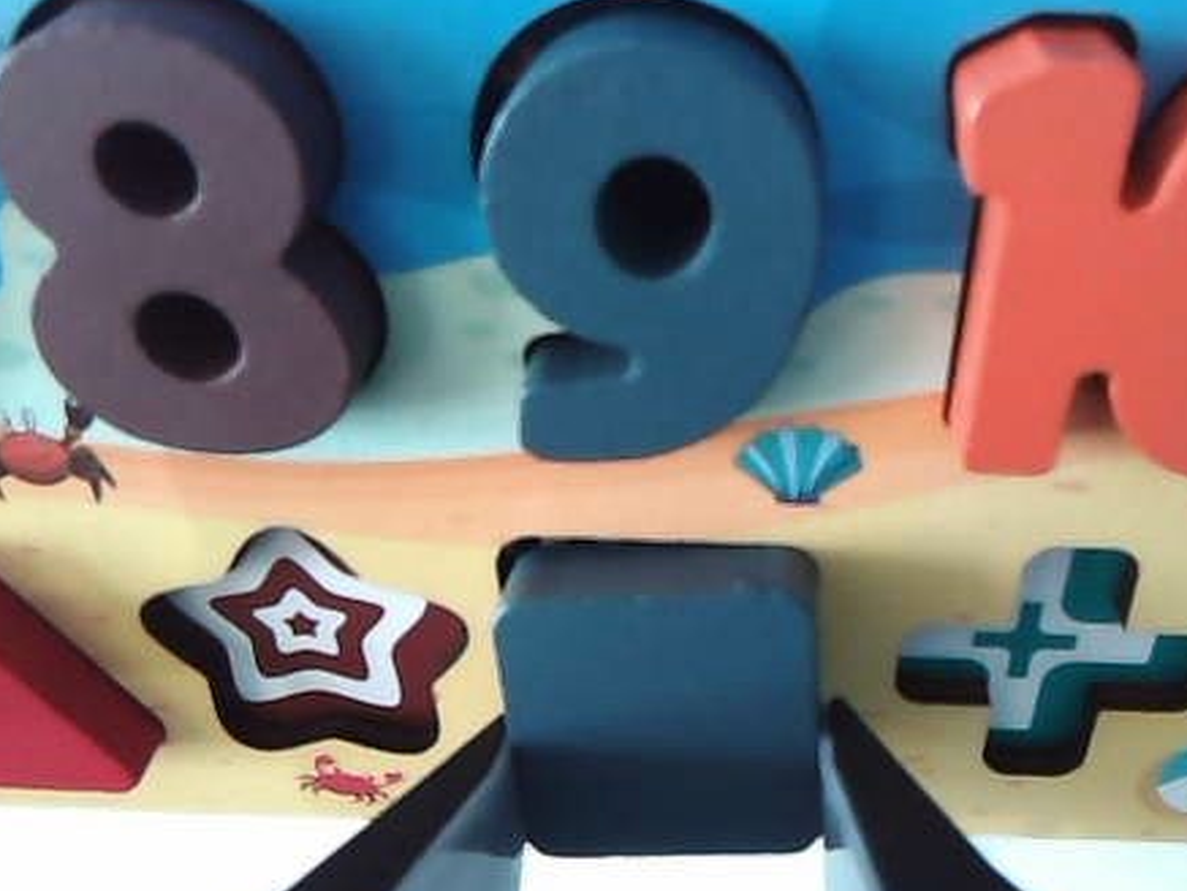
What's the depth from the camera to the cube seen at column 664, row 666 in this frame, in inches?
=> The camera is 4.7 inches from the cube seen at column 664, row 666.
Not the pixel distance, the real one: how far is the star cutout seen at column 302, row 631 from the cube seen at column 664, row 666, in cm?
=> Just about 4.6 centimeters.
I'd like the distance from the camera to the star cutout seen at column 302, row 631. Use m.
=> 0.139 meters.
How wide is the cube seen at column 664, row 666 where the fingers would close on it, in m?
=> It measures about 0.031 meters.
